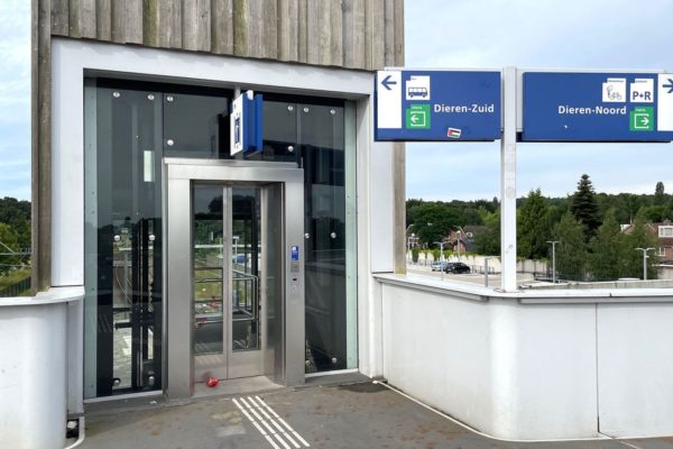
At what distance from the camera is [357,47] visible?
668 centimetres

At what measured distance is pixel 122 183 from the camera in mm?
5895

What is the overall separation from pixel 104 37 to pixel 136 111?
0.78 meters

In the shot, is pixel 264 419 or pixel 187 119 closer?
pixel 264 419

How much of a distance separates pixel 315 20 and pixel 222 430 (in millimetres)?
4404

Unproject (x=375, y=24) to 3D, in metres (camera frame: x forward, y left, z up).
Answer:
(6.76, -0.45, 2.35)

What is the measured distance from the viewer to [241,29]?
6.18m

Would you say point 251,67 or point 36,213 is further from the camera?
point 251,67

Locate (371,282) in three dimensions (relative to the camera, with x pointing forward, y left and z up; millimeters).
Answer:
(6758, -415, -678)

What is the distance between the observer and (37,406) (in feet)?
13.8

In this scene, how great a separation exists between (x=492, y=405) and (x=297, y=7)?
4575 millimetres

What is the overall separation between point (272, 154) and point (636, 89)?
3711 millimetres

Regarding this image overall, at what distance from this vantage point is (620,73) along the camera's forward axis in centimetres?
489

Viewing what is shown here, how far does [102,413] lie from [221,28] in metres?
4.01

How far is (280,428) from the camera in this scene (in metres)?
4.96

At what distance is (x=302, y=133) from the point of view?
265 inches

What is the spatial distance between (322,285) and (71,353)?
275 cm

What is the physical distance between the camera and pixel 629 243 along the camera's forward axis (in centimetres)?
5444

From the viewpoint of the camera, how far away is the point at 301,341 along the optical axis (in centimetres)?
635

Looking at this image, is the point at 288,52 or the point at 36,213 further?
the point at 288,52

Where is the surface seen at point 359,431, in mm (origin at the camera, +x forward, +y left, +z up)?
(4902, -196, -1763)
